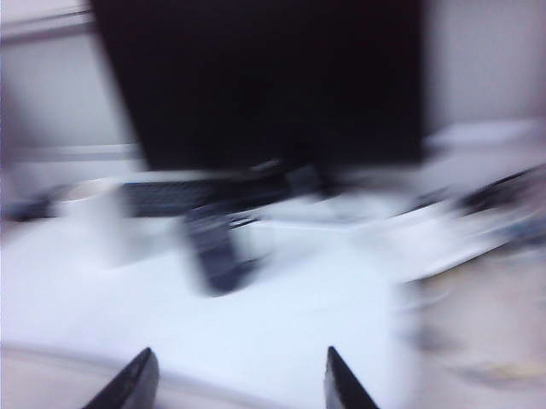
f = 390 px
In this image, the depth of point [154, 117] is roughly 69.1 cm.
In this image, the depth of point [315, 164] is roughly 62.9 cm.
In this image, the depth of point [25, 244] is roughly 74.9 cm.
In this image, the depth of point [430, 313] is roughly 51.6 cm.
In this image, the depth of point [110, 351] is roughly 45.4 cm.
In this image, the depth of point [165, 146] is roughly 71.3 cm.
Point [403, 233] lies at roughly 58.3 cm from the camera.
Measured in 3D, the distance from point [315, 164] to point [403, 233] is 17.5 cm.
